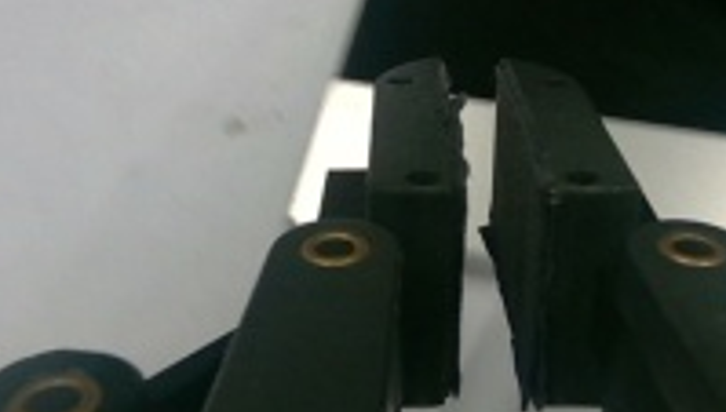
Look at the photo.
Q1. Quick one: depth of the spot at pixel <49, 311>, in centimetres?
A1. about 13.7 centimetres

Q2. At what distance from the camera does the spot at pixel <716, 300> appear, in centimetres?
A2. about 6.5 centimetres

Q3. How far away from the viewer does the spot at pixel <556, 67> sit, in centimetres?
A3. about 14.8 centimetres

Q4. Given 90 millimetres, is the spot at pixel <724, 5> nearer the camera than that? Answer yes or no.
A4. no

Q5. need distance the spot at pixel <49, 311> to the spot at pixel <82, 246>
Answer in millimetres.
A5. about 12 millimetres

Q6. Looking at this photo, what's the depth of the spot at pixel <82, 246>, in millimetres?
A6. about 142 millimetres

